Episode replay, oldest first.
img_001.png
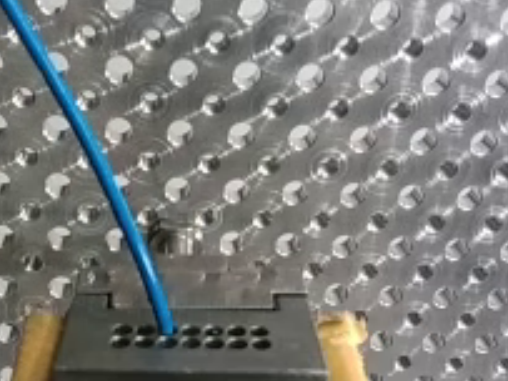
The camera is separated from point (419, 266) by 29 cm.
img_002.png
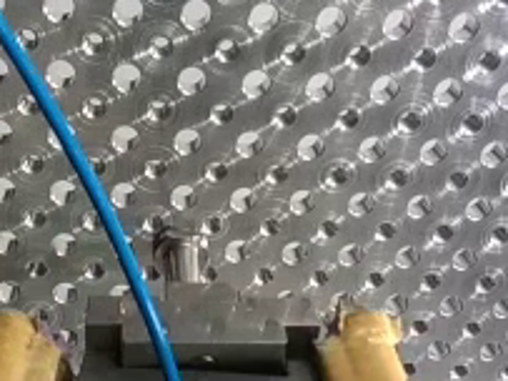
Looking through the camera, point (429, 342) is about 30 cm away.
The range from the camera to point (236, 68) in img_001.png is 25 cm.
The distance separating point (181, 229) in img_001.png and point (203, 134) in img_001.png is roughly 3 cm.
